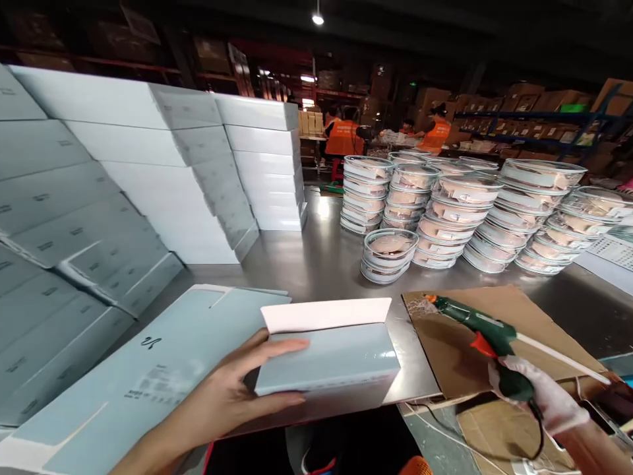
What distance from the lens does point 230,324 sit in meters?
0.440

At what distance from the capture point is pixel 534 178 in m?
0.343

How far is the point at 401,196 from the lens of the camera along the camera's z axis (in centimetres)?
55.6

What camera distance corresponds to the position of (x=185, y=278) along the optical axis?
0.660 m

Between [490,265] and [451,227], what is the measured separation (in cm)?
23.2

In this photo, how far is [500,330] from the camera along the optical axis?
0.298 meters

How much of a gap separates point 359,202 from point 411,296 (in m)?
0.411

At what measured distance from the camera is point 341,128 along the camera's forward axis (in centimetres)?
288.6

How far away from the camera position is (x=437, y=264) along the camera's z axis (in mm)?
554

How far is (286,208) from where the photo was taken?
141.6 cm

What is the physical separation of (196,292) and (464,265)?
2.334 feet

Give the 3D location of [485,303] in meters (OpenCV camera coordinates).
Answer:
(0.397, 0.211, 0.415)

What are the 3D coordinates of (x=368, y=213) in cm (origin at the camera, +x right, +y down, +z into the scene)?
(17.2, -10.8, 68.5)

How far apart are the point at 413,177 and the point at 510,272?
52.1 centimetres

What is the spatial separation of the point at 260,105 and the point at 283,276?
2.447 ft

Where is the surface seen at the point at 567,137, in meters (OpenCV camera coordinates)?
(3.377, -1.844, 2.120)

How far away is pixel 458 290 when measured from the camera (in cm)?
48.2
